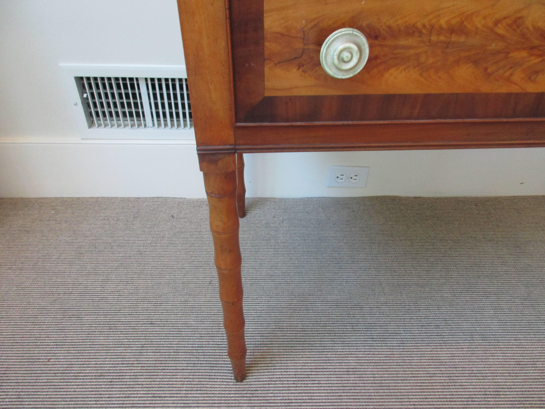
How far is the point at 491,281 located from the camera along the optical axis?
94 centimetres

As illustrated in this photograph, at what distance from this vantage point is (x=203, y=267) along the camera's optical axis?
986mm

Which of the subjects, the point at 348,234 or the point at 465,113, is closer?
the point at 465,113

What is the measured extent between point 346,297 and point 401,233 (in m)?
0.34

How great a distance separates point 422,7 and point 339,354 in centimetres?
67

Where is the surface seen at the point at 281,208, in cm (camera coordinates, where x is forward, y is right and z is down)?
(121, 3, 1)

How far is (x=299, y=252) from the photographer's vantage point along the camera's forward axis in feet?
3.40

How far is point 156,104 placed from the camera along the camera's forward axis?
3.61 feet

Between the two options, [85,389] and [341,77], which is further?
[85,389]

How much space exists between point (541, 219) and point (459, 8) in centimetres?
108

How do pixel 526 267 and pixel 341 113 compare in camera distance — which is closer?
pixel 341 113

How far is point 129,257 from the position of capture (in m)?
1.01

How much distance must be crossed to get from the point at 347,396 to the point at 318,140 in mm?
525

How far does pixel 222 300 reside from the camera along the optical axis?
0.62 meters

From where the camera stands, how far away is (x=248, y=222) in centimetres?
114

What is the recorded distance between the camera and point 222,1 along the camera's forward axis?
378 millimetres

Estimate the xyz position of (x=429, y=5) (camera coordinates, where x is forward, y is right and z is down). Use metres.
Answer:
(0.39, 0.18, -0.22)

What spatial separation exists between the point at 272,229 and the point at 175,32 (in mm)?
639

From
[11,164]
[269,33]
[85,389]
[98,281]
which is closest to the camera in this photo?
[269,33]

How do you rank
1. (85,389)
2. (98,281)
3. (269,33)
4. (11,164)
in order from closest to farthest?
(269,33), (85,389), (98,281), (11,164)

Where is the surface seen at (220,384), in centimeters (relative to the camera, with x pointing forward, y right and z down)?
(72, -11, 37)

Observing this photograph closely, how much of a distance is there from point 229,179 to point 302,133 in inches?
4.8

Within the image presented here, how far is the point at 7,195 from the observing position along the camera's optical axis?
123cm
